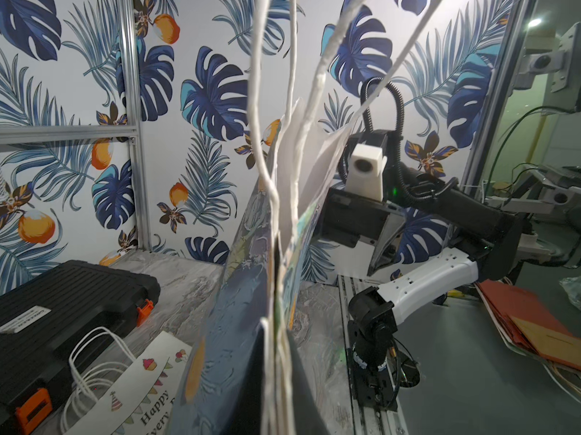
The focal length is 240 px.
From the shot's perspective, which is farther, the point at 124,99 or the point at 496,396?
the point at 124,99

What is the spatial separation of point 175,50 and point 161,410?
843mm

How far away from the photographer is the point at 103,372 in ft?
1.487

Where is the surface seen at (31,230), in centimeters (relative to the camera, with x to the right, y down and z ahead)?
(-61.2, 2.9, 54.3)

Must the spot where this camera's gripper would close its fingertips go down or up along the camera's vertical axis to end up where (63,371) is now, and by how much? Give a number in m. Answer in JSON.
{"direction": "down", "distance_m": 0.189}

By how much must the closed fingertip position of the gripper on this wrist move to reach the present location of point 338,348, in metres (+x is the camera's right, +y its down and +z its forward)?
(0.115, 0.236, 0.486)

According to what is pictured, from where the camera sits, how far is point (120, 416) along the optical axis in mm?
391

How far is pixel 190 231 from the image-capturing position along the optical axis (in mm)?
897

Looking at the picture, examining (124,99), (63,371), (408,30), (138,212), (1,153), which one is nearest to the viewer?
(63,371)

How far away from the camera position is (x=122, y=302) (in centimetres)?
51.9

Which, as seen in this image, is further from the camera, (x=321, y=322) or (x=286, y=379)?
(x=321, y=322)

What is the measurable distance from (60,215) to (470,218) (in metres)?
0.937

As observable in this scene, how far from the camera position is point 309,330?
0.622 metres

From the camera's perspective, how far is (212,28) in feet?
2.187

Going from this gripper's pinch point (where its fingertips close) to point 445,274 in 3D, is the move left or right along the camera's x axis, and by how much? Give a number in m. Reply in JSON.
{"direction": "right", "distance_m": 0.296}

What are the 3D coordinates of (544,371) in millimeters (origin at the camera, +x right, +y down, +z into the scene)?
(569, 323, 600)

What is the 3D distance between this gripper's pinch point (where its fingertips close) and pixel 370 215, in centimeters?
27.4

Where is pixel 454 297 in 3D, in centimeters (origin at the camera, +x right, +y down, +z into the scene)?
(52.1, 23.6, 82.1)

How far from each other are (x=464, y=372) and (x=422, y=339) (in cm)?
9.3

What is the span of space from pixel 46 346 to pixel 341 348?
570 mm

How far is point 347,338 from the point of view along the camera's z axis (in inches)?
24.27

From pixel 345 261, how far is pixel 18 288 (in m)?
0.846

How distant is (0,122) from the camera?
0.452 m

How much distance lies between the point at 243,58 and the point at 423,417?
0.880 metres

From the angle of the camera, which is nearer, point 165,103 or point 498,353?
point 498,353

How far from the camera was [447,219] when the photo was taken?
0.439m

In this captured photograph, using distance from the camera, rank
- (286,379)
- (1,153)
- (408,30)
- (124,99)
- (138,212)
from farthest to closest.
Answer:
(138,212)
(124,99)
(408,30)
(1,153)
(286,379)
